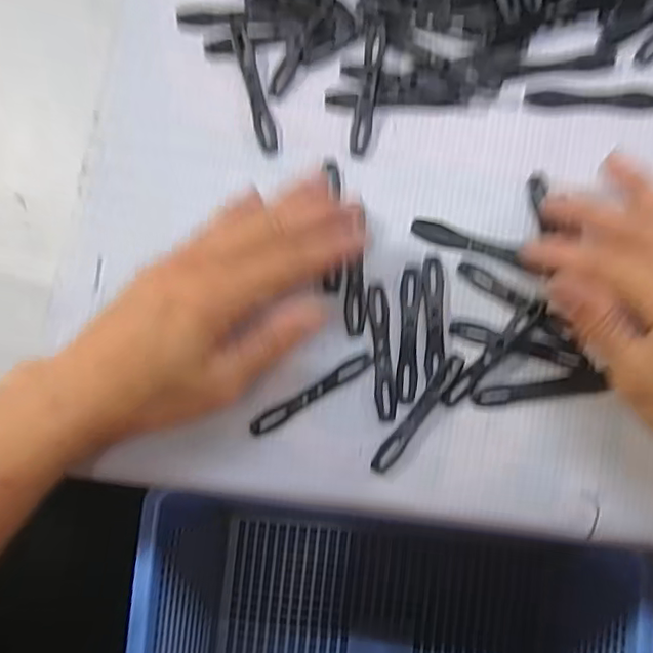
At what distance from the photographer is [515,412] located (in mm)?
294

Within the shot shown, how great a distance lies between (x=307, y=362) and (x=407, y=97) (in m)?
0.15

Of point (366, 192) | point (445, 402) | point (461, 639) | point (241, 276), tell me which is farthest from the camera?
point (461, 639)

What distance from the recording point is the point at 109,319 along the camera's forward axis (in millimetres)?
268

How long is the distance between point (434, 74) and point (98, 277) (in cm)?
20.1

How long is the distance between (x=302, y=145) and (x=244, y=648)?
0.35 m

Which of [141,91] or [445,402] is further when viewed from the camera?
[141,91]

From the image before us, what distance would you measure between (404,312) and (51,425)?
16.8cm

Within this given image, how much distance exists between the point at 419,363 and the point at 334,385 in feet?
0.14

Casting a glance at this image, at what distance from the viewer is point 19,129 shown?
0.35 m

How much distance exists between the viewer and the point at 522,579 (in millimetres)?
422

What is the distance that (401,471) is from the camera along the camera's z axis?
0.29 m

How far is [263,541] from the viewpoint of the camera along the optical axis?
0.44 metres

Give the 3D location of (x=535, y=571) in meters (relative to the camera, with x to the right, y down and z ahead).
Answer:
(0.155, 0.181, 0.421)

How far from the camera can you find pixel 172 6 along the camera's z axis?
35.5 centimetres

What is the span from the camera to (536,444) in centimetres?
28.9

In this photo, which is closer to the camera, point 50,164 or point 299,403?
point 299,403

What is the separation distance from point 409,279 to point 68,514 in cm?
37.2

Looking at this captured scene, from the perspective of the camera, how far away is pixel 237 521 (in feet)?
1.46

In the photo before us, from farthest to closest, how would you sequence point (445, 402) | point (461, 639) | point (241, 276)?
point (461, 639) → point (445, 402) → point (241, 276)

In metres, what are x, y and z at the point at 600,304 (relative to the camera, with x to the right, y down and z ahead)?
(0.116, -0.008, 0.256)

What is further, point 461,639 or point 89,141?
point 461,639

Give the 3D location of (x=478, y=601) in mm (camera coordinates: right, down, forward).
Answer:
(113, 204, 422)
